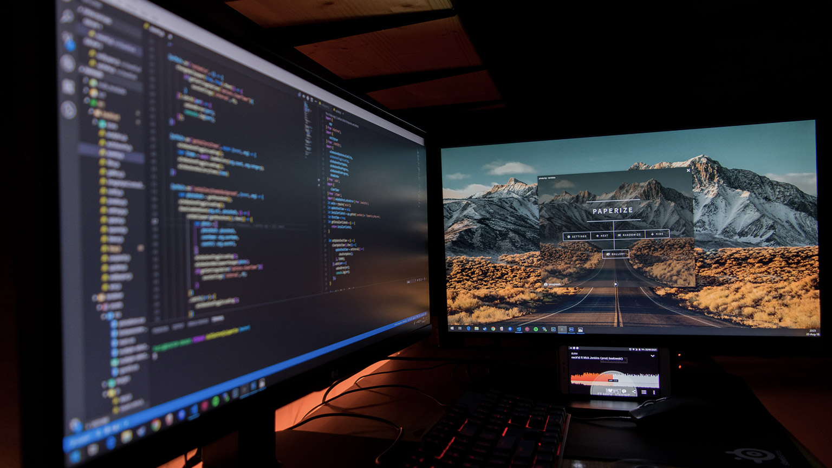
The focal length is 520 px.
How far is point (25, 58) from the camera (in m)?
0.329
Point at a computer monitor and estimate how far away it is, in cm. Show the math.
Position in the image: (637, 236)
Edge pixels: (444, 243), (817, 233)
Size in the image = sqrt((817 - 444)^2 + (243 - 233)^2) = 373 px
Real size: about 51.9 cm
Depth = focal length * real size / size in the image = 520 * 51.9 / 373 = 72.4 cm
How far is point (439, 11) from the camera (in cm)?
64.9
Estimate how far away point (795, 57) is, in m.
0.938
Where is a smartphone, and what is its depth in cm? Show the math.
Position in the image: (615, 372)
Edge pixels: (559, 369), (669, 375)
Size in the image = sqrt((669 - 559)^2 + (375 - 369)^2) = 110 px
Real size: about 14.8 cm
Depth = focal length * real size / size in the image = 520 * 14.8 / 110 = 70.0 cm
